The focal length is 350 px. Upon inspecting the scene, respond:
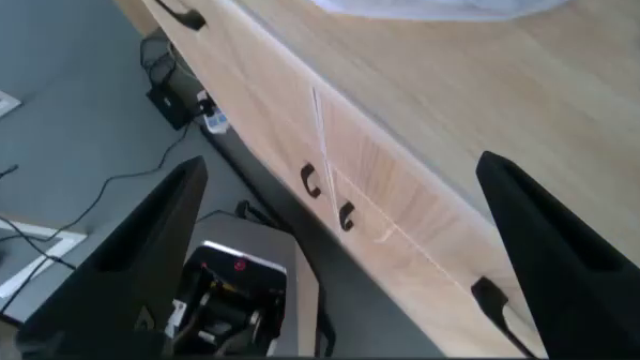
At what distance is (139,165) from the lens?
47.96 inches

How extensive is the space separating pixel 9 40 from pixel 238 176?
45.61 inches

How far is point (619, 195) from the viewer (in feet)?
0.594

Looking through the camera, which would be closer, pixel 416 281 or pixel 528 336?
pixel 528 336

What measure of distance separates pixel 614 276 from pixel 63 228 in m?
1.422

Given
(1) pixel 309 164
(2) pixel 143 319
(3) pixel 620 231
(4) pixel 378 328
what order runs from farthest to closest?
(4) pixel 378 328, (1) pixel 309 164, (3) pixel 620 231, (2) pixel 143 319

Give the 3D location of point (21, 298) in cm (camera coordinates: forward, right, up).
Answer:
(108.9, -93.2, -37.0)

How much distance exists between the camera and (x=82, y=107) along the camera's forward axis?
130.3 cm

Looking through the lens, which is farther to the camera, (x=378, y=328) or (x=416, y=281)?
(x=378, y=328)

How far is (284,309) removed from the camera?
854 mm

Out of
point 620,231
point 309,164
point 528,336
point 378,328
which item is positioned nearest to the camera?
point 620,231

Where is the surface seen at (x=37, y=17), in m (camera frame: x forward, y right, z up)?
(1.447, -1.172, 0.674)

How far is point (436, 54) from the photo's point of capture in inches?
8.37

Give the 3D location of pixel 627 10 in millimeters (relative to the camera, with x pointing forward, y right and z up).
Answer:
(212, 185, 102)

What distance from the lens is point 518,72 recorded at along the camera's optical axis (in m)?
0.205

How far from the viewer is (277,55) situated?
0.764ft

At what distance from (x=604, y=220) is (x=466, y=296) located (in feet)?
0.600

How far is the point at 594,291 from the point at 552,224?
0.021 metres

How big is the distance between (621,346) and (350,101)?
6.63 inches

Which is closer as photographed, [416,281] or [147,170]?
[416,281]

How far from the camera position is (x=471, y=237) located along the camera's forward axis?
207 millimetres

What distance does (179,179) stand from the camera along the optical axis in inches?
4.14

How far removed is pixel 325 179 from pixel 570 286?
0.355 meters
